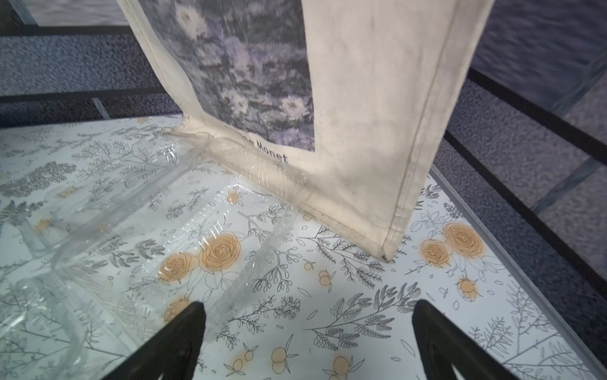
Does the tote bag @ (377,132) sit on the left-hand side of the gripper in this picture?
Answer: No
Determine if the end effector, advanced 0.05 metres along its pointing direction, would still be short of the tote bag.
Answer: Yes
